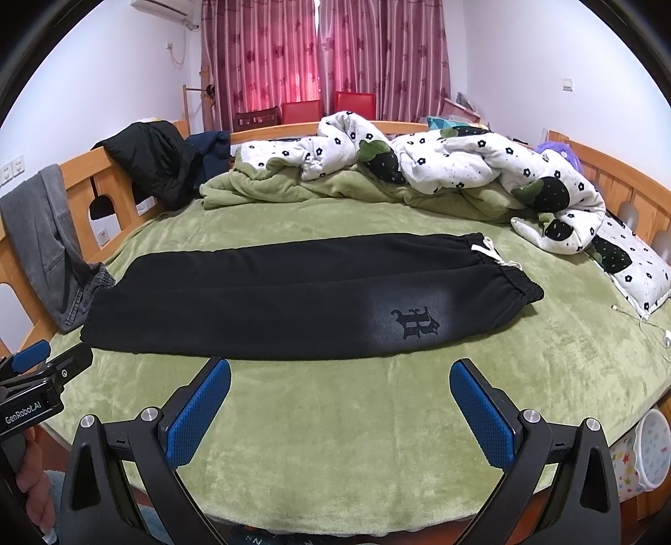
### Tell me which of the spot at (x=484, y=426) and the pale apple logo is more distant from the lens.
Not in view

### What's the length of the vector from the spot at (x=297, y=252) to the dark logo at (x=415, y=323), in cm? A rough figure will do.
About 31cm

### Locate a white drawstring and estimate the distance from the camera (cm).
(x=489, y=247), 50cm

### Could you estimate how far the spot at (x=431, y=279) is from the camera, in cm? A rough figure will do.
About 44cm

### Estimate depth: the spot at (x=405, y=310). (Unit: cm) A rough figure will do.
About 40cm

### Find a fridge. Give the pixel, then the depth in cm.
No fridge in view

